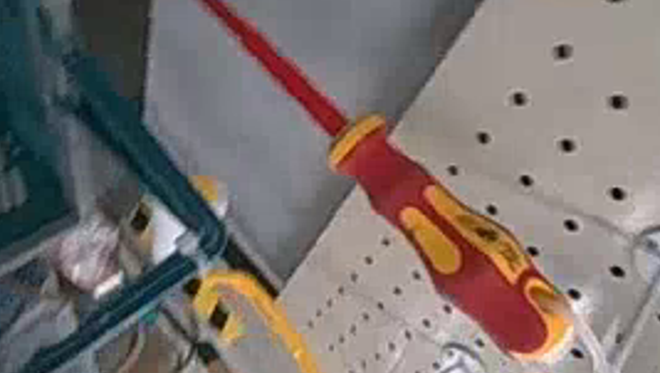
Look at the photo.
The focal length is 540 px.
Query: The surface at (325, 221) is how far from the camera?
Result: approximately 17.7 in
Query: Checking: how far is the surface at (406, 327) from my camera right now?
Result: approximately 15.1 in
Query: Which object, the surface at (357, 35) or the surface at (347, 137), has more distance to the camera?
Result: the surface at (357, 35)
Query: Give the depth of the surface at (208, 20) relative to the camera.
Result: approximately 16.8 in
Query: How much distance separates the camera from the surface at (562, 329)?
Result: approximately 6.4 in
